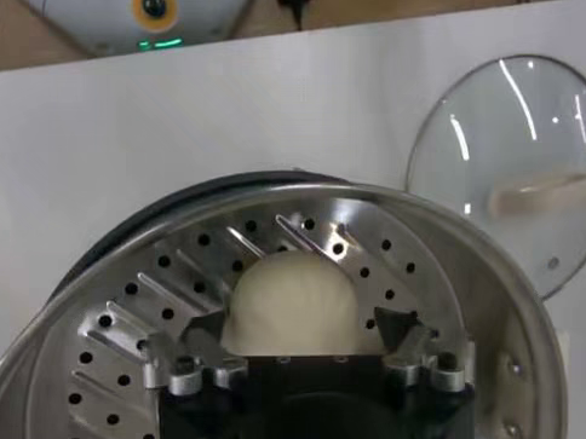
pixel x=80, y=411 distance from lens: 22 centimetres
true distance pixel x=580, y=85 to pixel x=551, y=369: 40 centimetres
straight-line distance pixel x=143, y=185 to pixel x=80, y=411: 19 centimetres
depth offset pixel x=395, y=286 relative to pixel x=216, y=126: -10 centimetres
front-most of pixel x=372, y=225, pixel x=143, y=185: pixel x=372, y=225
